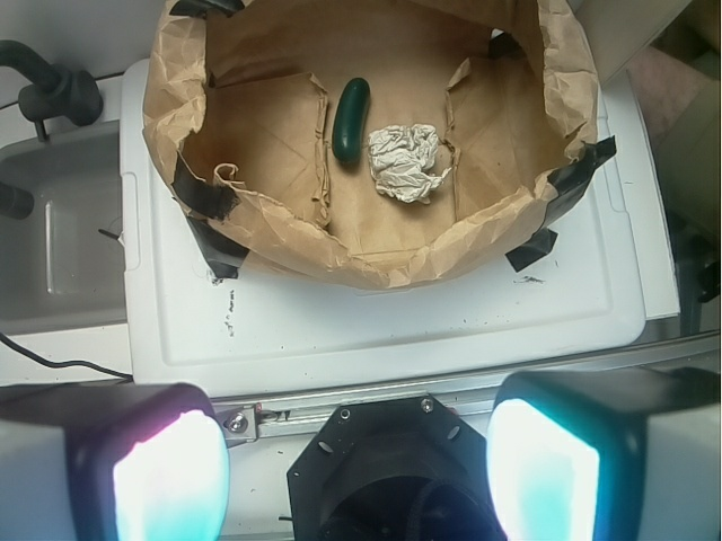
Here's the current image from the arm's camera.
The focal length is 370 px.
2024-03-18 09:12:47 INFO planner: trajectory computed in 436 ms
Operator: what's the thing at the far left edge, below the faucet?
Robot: it's a grey sink.
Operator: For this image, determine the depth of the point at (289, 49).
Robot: About 29.5 cm
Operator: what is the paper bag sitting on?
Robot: it's sitting on a white plastic lid or bin.
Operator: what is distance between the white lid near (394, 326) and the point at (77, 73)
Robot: About 35.7 cm
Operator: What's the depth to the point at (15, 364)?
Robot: About 31.5 cm
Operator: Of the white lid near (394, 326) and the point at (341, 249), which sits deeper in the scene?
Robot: The white lid near (394, 326)
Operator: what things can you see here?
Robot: a brown paper bag, a green pickle-shaped object, crumpled paper, black tape, a white plastic lid, a sink, a faucet and gripper fingers
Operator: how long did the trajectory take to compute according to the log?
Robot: it took 436 ms.
